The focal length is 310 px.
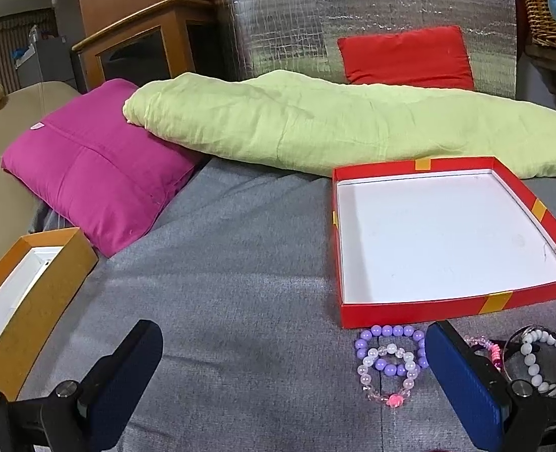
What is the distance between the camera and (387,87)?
0.677 m

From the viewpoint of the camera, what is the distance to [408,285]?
266 mm

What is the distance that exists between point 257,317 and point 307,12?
38.08 inches

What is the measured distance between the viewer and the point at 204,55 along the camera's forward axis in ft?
2.947

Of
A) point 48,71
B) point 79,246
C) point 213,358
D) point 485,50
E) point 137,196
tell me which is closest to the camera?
point 213,358

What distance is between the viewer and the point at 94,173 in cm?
43.2

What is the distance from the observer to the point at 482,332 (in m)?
0.207

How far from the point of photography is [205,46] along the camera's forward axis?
2.935ft

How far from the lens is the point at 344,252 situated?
0.327 m

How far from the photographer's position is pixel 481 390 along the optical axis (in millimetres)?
59

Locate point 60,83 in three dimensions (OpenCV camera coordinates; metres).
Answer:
(-0.760, -0.495, 0.796)

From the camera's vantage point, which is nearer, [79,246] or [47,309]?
[47,309]

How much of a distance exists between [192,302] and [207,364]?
3.23 inches

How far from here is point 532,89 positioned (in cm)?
76.6

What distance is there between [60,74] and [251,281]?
4162 mm

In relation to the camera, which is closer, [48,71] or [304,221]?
[304,221]

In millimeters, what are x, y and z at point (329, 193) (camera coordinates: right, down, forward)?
(75, -46, 440)

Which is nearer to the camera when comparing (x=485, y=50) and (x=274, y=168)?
(x=274, y=168)

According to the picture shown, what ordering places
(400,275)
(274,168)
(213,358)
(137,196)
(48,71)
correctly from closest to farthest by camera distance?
(213,358) < (400,275) < (137,196) < (274,168) < (48,71)

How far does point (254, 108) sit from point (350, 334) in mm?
359

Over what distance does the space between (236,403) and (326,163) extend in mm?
350

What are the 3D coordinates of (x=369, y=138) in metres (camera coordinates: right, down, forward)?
(0.134, -0.130, 0.432)

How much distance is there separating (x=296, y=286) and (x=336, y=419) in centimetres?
14.2
